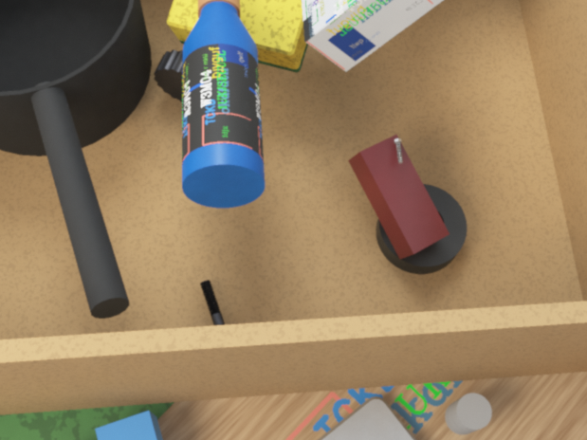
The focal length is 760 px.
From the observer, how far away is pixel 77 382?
43.1 centimetres

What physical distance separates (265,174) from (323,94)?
8.6cm

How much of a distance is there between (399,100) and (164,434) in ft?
1.037

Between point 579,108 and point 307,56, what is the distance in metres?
0.221

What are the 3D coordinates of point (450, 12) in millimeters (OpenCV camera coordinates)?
(136, -179, 650)

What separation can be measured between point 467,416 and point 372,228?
15.8 cm

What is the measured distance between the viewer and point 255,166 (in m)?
0.454

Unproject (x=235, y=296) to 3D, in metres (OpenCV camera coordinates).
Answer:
(-0.042, 0.056, 0.554)

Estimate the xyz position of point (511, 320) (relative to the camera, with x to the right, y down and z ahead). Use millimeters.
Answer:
(111, 51, 381)

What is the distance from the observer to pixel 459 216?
56.1cm

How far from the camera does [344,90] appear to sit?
61.9 cm

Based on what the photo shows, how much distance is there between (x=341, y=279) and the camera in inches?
22.08

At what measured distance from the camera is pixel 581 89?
54.2 cm

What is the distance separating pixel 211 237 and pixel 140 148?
0.094 meters

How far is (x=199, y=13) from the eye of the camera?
0.532 metres

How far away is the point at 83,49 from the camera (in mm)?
622

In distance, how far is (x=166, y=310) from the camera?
21.61 inches
